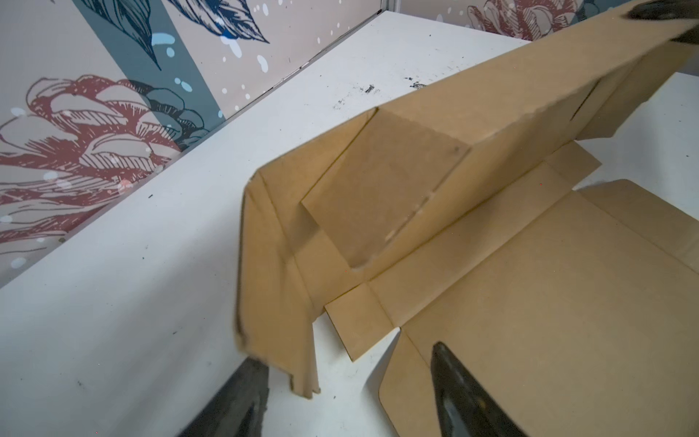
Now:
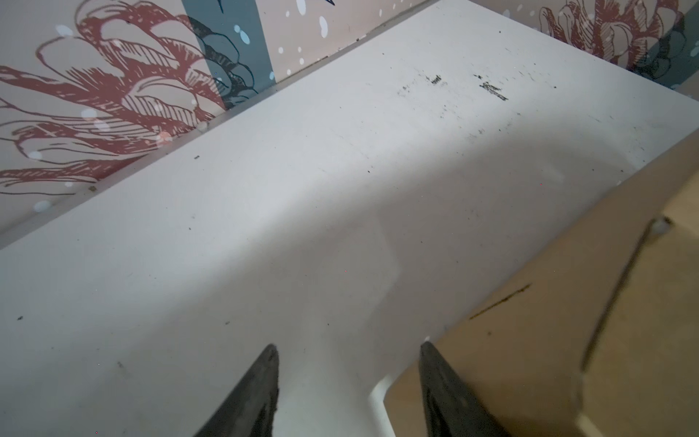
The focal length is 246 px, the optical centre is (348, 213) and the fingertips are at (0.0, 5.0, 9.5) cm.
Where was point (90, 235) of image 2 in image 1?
[57, 278]
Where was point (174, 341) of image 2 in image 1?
[129, 353]
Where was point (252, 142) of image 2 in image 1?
[200, 174]
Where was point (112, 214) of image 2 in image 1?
[78, 258]
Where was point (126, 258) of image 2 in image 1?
[88, 292]
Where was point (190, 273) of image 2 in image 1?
[144, 295]
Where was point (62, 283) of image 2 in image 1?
[32, 323]
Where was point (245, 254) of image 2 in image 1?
[192, 271]
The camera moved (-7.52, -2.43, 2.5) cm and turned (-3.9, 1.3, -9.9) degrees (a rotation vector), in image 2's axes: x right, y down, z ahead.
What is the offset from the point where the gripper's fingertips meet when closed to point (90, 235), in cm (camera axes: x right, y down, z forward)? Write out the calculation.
Match in image 1: (57, 278)
Lens distortion: small
Without the rotation = (57, 278) rotated by (3.9, -1.3, 9.9) degrees = (40, 210)
Parallax in x = 40 − 90 = -50 px
Pixels from centre = 40 − 348 = -308 px
Depth = (focal length × move right − pixels from centre × move ahead) / parallax = (246 × (-7.52) − (-308) × 2.5) / (-50) = (-1849.92 − (-770)) / (-50) = -1079.92 / (-50) = 21.6 cm
Right of the camera = (x − centre x) × depth / focal length = (90 − 348) × 21.6 / 246 = -22.7 cm
Down from the camera = (y − centre y) × depth / focal length = (235 − 213) × 21.6 / 246 = 1.9 cm
From the fingertips = (right, down, depth) − fingertips = (-22.7, 1.9, 21.6) − (0.0, 5.0, 9.5) = (-22.7, -3.1, 12.1) cm
Between the fingers? no
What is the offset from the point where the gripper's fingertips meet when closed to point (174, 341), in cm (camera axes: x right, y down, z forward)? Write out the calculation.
Match in image 1: (129, 353)
Lens distortion: small
Without the rotation = (129, 353) rotated by (3.9, -1.3, 9.9) degrees = (106, 295)
Parallax in x = 106 − 174 = -68 px
Pixels from centre = 106 − 348 = -242 px
Depth = (focal length × move right − pixels from centre × move ahead) / parallax = (246 × (-7.52) − (-242) × 2.5) / (-68) = (-1849.92 − (-605)) / (-68) = -1244.92 / (-68) = 18.3 cm
Right of the camera ≈ -13.0 cm
Down from the camera ≈ 8.9 cm
From the fingertips = (right, down, depth) − fingertips = (-13.0, 8.9, 18.3) − (0.0, 5.0, 9.5) = (-13.0, 3.9, 8.8) cm
Between the fingers? no
